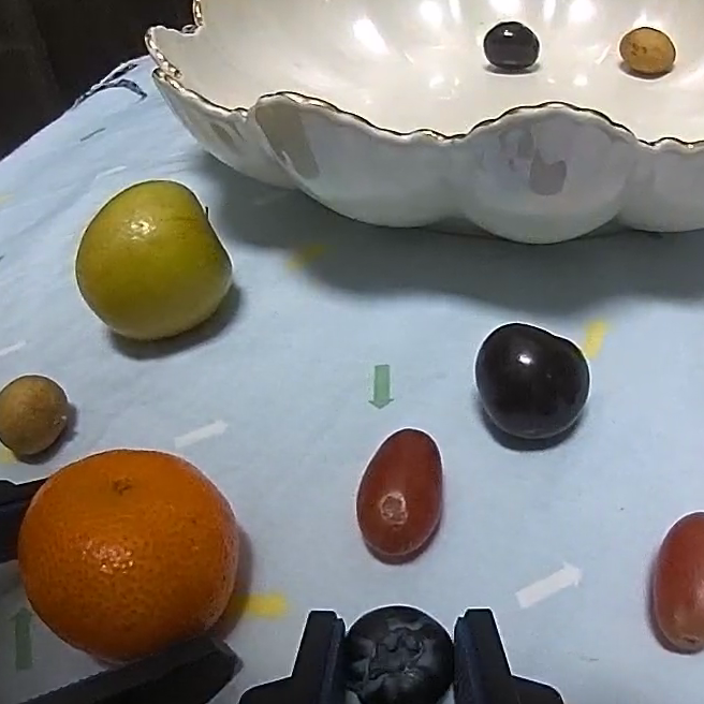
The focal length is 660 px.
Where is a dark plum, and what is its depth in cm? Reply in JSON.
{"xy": [531, 381], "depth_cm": 14.4}
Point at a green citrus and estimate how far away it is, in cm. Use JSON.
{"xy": [154, 274], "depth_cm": 16.6}
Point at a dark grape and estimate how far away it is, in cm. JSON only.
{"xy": [510, 46], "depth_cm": 26.8}
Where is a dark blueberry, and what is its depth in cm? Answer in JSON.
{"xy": [397, 663], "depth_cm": 11.2}
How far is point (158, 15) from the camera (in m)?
0.542
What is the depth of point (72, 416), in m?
0.176
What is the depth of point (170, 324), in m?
0.178
